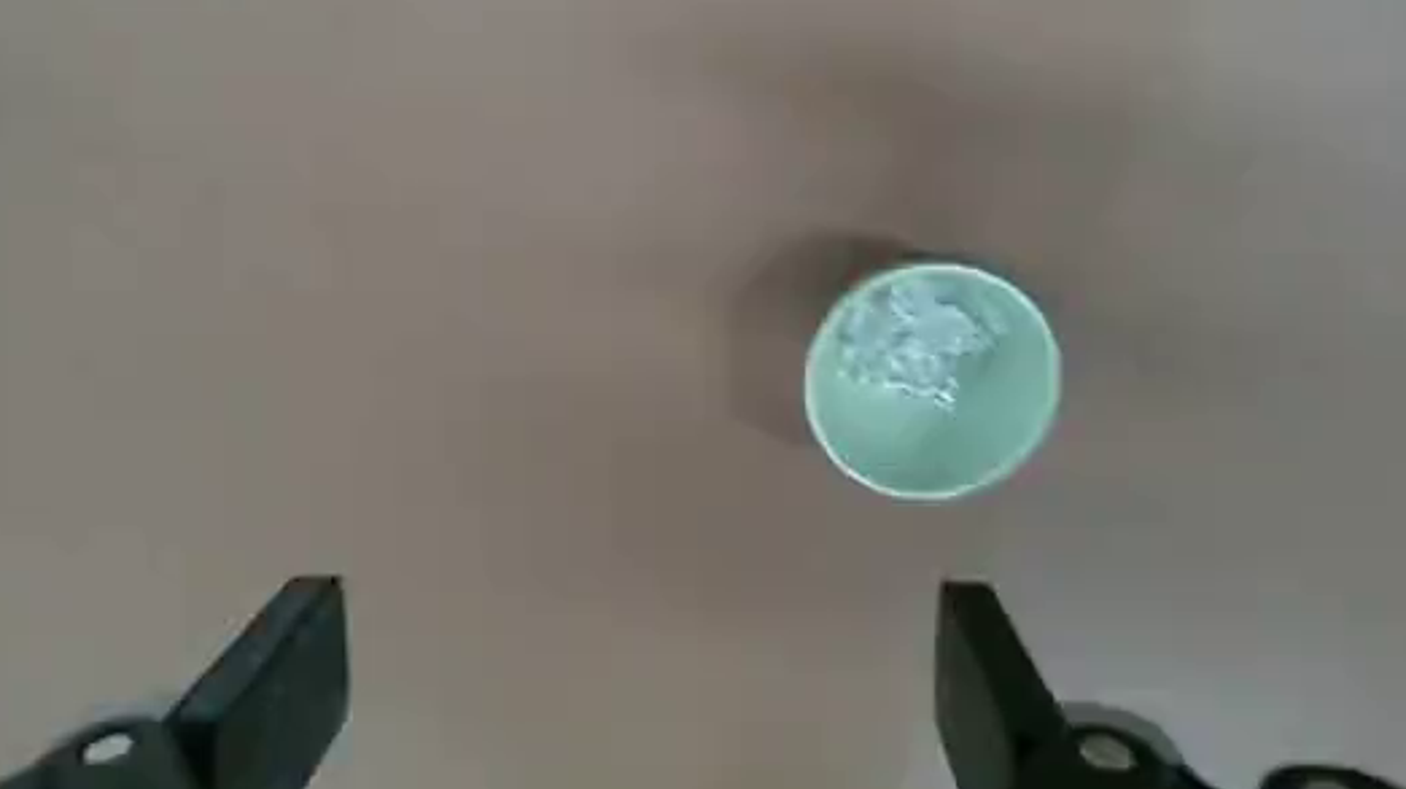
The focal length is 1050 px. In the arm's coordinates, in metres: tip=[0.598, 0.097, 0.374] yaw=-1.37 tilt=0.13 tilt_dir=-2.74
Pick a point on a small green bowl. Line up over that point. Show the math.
Small green bowl: pixel (909, 448)
Going straight down, the gripper lands at: (678, 171)
Gap right in the image ~ 0.115 m
Gap up in the image ~ -0.137 m
Image right, in the arm's axes = (cos(yaw), sin(yaw)) = (cos(-1.37), sin(-1.37)) = (0.199, -0.980)
Image up, in the arm's axes = (-sin(yaw), cos(yaw)) = (0.980, 0.199)
Move = gap right * image right + gap up * image up = 0.115 * (0.199, -0.980) + (-0.137) * (0.980, 0.199) = (-0.111, -0.140) m
New position = tip + move = (0.598, 0.097) + (-0.111, -0.140) = (0.487, -0.043) m
Distance to move = sqrt((-0.111)**2 + (-0.140)**2) = 0.179 m
Already lined up (within 0.02 m)? 0.179 >= 0.02, so no
